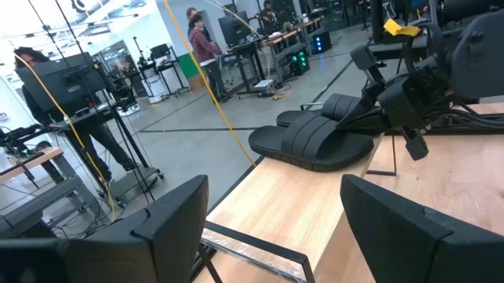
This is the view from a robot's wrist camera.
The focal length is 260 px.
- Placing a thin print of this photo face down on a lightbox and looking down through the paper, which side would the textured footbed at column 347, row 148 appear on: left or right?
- Left
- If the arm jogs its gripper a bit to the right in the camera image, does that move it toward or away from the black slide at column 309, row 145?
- Toward
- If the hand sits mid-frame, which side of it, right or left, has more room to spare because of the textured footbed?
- Left
